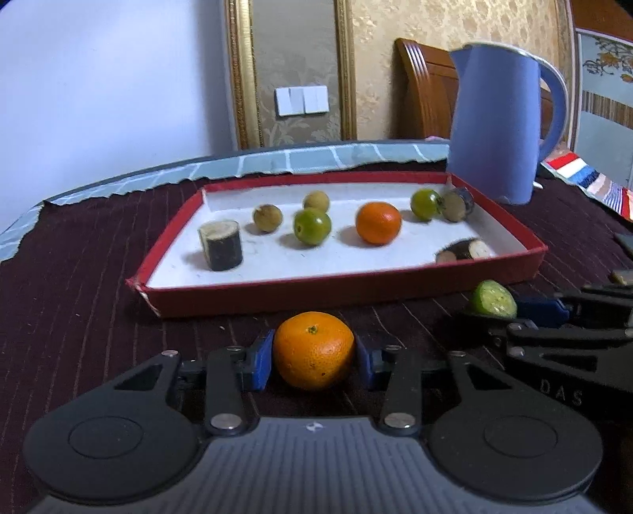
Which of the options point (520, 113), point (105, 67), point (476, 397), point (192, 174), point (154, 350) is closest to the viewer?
point (476, 397)

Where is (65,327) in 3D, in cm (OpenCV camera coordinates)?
(-21.6, 5.7, 18.5)

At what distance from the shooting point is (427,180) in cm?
34.6

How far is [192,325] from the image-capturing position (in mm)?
193

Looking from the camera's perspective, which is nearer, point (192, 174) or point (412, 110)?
point (192, 174)

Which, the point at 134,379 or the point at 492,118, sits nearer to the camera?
the point at 134,379

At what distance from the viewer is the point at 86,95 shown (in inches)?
23.64

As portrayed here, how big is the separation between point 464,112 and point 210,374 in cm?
43.7

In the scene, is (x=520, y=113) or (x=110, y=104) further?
(x=110, y=104)

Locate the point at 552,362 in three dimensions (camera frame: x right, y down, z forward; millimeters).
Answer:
(93, 39, 82)

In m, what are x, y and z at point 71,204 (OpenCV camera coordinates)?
(-0.504, -0.122, 0.457)

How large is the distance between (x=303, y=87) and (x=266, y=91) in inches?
4.65

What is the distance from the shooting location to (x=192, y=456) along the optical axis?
0.152ft

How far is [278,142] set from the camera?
0.87m

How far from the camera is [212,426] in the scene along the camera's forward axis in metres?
0.06

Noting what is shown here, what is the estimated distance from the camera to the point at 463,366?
82mm

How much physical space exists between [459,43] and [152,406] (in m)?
1.59

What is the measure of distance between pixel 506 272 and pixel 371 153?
0.41 meters

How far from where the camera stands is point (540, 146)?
346 mm

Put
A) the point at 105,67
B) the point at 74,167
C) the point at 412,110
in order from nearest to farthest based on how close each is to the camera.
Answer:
the point at 105,67
the point at 74,167
the point at 412,110

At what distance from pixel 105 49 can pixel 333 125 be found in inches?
32.22

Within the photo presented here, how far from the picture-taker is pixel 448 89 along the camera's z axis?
0.97 metres

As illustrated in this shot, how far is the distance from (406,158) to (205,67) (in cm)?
68.4
